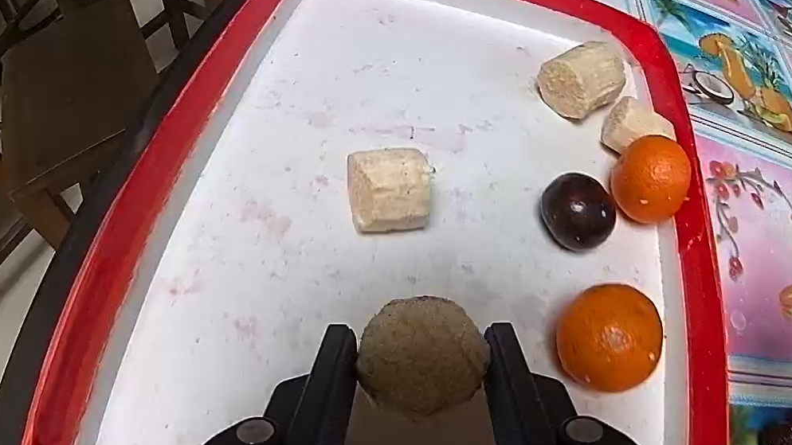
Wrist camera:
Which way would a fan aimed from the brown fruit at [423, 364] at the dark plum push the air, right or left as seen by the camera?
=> right
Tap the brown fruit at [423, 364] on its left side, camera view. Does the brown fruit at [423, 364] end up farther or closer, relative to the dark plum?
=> closer
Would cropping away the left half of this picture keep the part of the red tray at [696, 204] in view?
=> yes
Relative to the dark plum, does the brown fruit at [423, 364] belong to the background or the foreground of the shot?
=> the foreground
